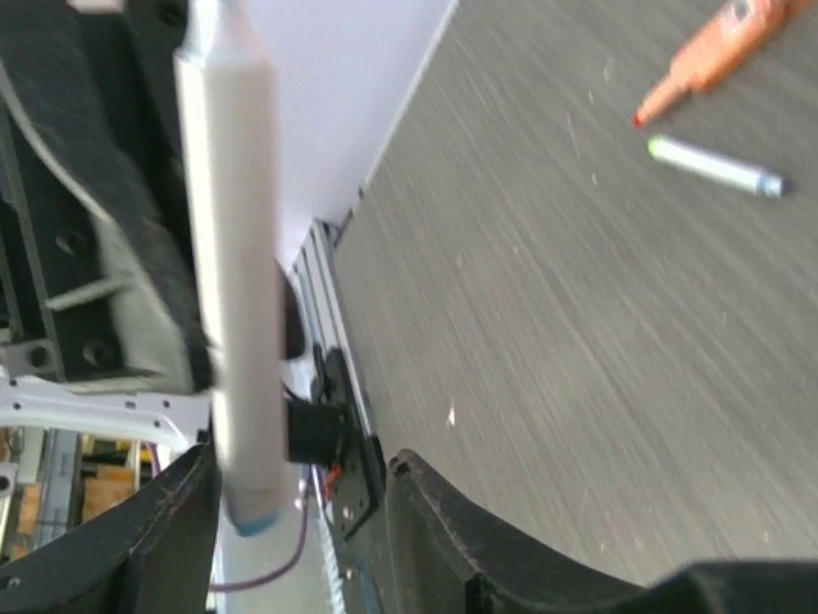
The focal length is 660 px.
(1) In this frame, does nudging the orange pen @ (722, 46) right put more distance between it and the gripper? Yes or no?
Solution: Yes
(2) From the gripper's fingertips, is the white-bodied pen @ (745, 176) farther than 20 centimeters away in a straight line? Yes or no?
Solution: Yes
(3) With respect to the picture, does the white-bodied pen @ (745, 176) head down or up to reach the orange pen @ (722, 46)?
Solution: Up
